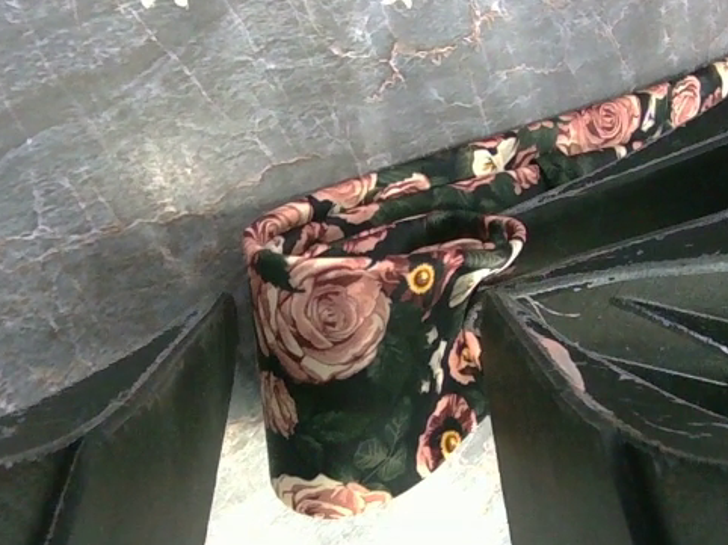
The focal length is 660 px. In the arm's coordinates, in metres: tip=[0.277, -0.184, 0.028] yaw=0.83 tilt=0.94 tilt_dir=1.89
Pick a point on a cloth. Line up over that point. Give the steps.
Cloth: at (387, 347)
Spot straight below the gripper: (355, 306)
Gap right in the image: about -0.008 m, after correcting for the viewing angle (in raw pixels, the point is right of the landing spot)
Gap up in the image: about -0.003 m
Image right, in the arm's axes = (cos(yaw), sin(yaw)) = (cos(0.83), sin(0.83)) = (0.675, 0.738)
Image up, in the arm's axes = (-sin(yaw), cos(yaw)) = (-0.738, 0.675)
Move = gap right * image right + gap up * image up = -0.008 * (0.675, 0.738) + (-0.003) * (-0.738, 0.675) = (-0.003, -0.008) m
New position = tip + move = (0.277, -0.184) + (-0.003, -0.008) = (0.274, -0.192) m
Length of the move = sqrt((-0.003)^2 + (-0.008)^2) = 0.009 m
Lined up already (within 0.02 m)? 0.009 < 0.02, so yes
